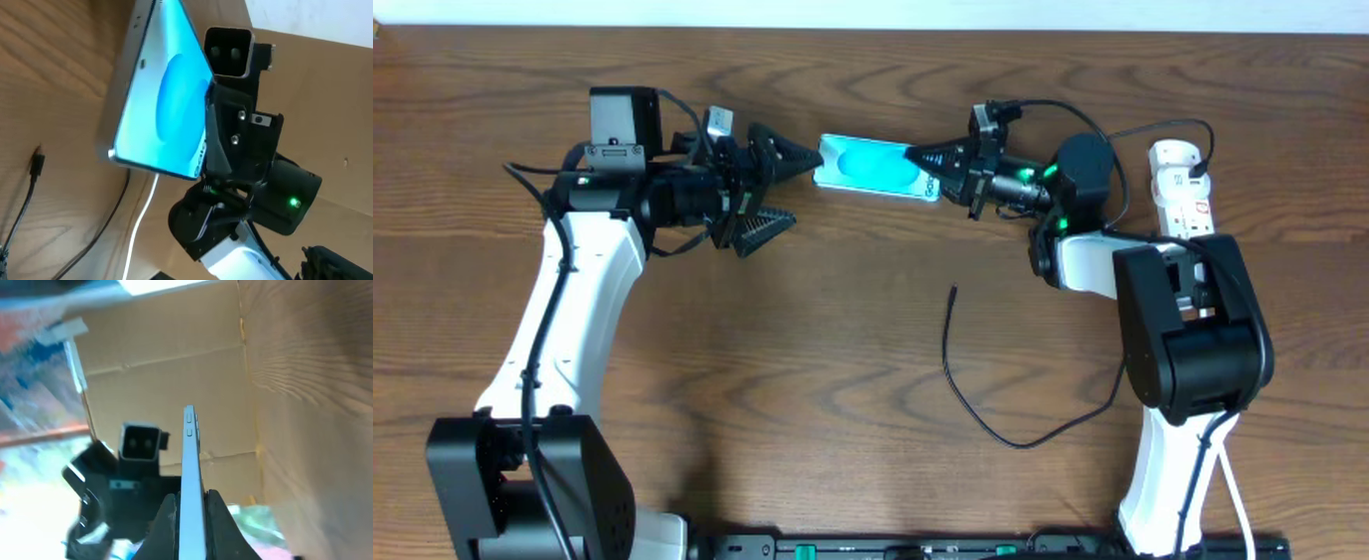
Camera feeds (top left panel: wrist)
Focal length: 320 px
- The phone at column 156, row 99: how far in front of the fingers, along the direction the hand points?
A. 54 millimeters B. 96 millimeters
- A
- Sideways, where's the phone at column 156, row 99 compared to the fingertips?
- right by 2 millimeters
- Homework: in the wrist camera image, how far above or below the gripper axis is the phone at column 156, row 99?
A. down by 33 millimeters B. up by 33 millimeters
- B
